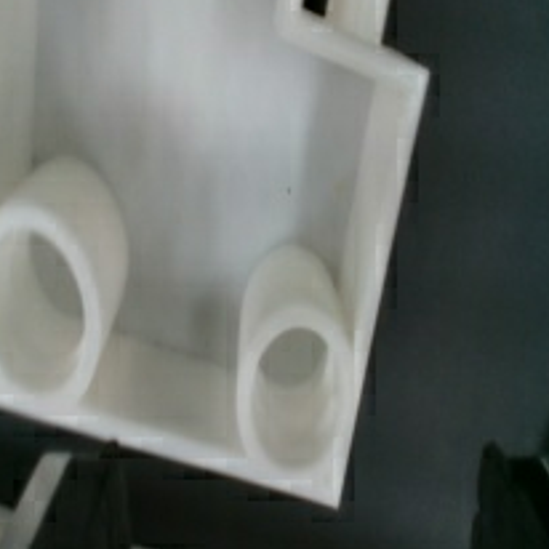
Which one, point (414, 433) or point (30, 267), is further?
point (414, 433)

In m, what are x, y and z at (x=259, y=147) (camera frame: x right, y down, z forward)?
(-0.004, -0.021, 0.125)

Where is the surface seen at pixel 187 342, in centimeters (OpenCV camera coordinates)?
(-2.8, 1.2, 13.7)

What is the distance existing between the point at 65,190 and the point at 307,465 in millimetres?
77

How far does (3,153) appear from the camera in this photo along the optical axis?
0.11 m

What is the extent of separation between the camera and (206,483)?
0.15 metres

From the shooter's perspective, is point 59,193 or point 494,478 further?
point 59,193

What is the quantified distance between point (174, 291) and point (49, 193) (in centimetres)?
4.0

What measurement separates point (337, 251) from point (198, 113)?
0.158 feet

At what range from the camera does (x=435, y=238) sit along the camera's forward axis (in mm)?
135

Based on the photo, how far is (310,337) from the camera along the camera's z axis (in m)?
0.14

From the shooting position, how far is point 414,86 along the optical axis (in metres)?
0.10

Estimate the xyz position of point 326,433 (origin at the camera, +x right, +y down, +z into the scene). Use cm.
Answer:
(1.5, 2.5, 12.0)

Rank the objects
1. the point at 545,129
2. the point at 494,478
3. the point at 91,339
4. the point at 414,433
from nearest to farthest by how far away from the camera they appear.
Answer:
the point at 494,478
the point at 91,339
the point at 545,129
the point at 414,433

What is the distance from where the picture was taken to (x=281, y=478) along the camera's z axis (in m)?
0.12

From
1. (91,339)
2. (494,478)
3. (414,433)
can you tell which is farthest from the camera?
(414,433)

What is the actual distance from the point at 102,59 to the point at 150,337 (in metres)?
0.05

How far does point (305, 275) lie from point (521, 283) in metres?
0.08

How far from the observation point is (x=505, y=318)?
143 millimetres

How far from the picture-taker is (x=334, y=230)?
5.14 inches

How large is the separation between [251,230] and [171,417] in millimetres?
39

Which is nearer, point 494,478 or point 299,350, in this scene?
point 494,478

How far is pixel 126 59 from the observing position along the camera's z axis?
0.12 metres
